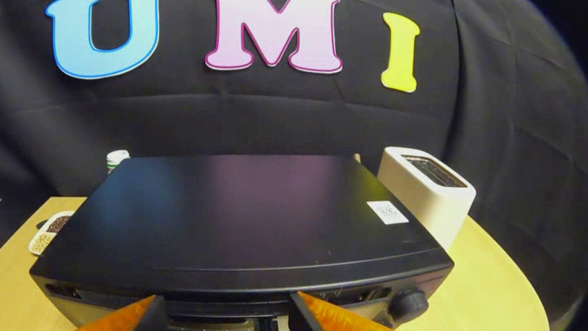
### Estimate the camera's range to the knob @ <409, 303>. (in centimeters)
Its depth is about 16.7 cm.

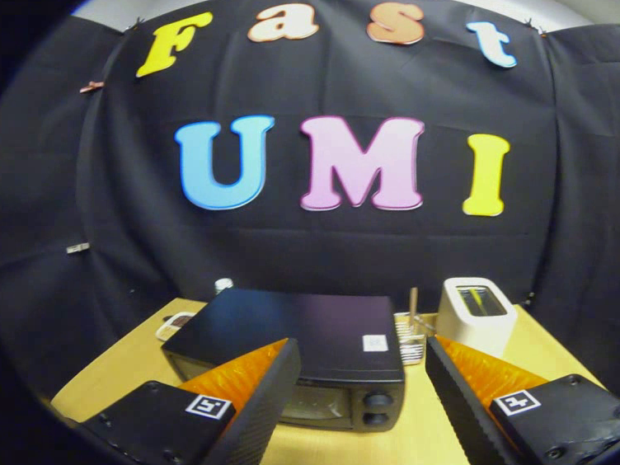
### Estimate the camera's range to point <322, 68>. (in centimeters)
Its depth is about 73.8 cm.

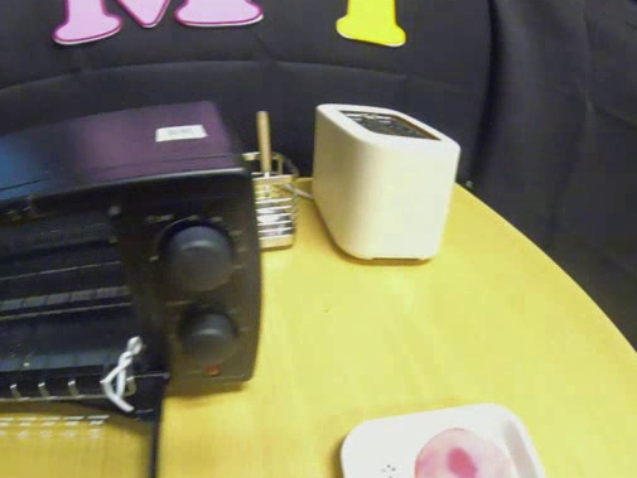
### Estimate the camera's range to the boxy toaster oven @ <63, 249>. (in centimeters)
Its depth is about 32.0 cm.

